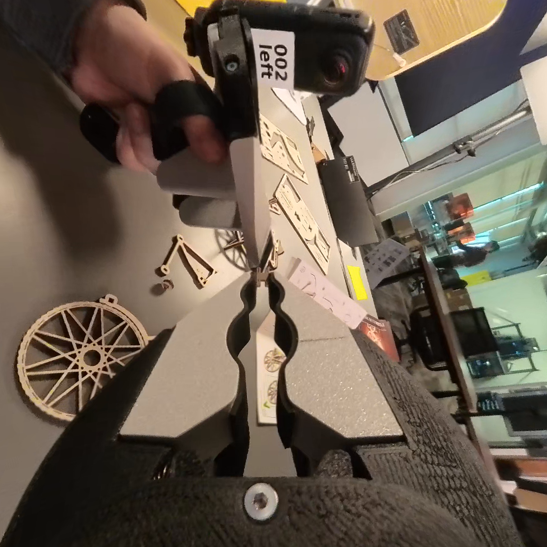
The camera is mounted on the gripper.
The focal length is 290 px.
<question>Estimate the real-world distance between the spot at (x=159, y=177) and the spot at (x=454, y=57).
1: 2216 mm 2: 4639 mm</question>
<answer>1</answer>
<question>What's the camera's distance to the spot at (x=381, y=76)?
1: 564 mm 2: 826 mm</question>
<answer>1</answer>
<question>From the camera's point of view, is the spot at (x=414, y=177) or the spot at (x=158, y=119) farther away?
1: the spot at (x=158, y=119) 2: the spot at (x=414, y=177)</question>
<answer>2</answer>
